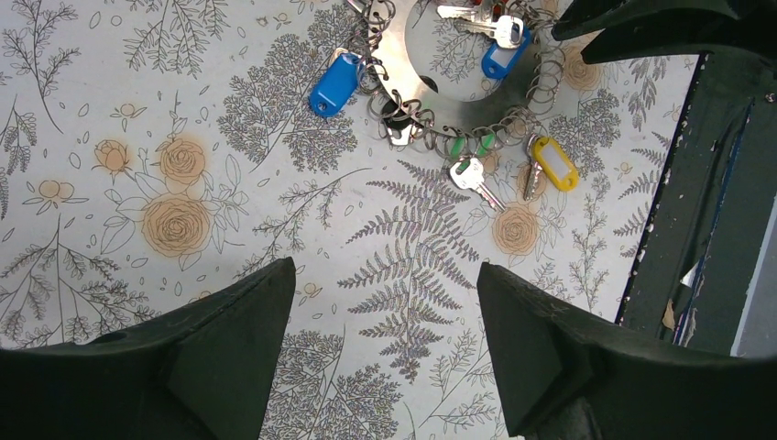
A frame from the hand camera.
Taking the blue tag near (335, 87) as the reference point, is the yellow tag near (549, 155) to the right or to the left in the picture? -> Right
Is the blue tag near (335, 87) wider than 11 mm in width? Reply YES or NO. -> YES
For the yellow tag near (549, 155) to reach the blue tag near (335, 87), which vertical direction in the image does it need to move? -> Up
